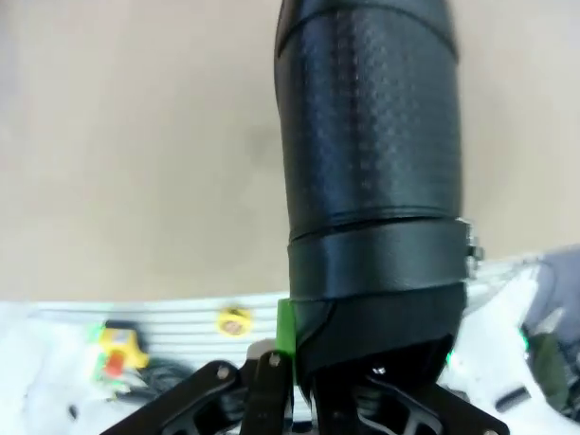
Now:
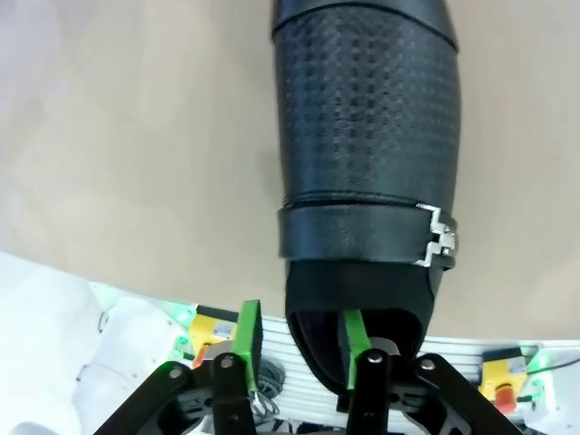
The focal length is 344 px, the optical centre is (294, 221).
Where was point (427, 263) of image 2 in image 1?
moved
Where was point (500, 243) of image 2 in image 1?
[205, 202]
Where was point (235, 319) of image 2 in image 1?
[134, 327]
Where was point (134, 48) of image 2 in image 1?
out of view
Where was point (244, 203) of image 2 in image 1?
[49, 218]
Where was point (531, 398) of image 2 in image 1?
hidden
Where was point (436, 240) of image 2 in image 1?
moved
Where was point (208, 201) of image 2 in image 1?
[34, 222]
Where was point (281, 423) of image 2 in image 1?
hidden
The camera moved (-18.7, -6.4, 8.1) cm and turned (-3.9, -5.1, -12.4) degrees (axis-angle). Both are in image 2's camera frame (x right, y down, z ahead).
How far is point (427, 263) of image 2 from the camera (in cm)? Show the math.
Same point in image 1: it moved, so can't triangulate
Depth: about 13.0 cm
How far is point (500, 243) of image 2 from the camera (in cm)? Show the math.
Same point in image 1: (205, 202)
Lens distortion: too large to triangulate
Depth: about 21.0 cm
